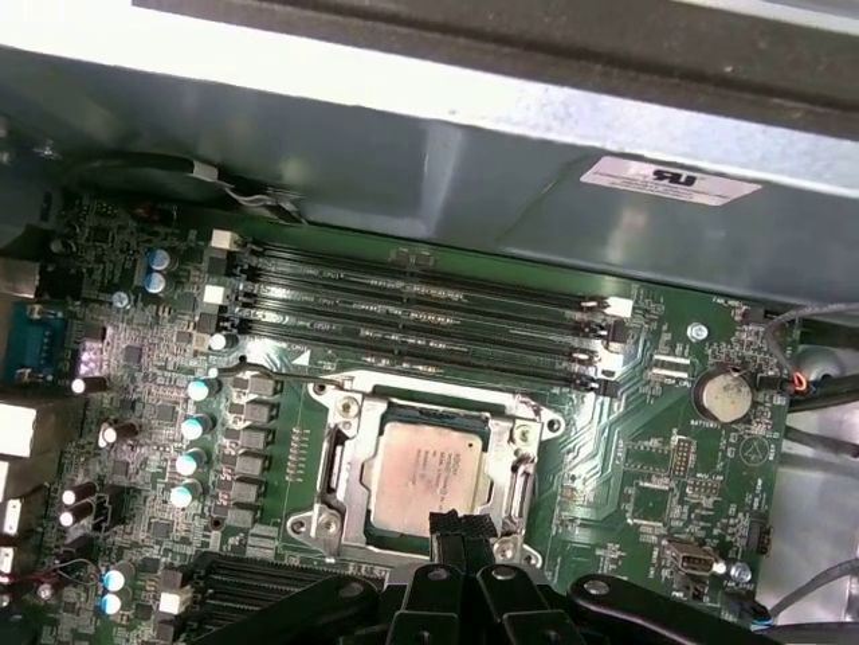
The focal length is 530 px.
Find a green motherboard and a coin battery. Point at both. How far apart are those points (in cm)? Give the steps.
Green motherboard: at (631, 458), depth ≈ 21.8 cm
Coin battery: at (725, 393), depth ≈ 21.2 cm
Gap across the image ≈ 4.5 cm
Depth gap = 21.8 - 21.2 = 0.6 cm
Distance = √(gap across the image² + depth gap²) = √(4.5² + 0.6²) = 4.5 cm
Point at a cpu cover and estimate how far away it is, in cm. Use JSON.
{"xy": [352, 464], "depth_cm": 20.6}
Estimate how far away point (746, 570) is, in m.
0.22
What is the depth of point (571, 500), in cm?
21.7
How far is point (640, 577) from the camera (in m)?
0.22
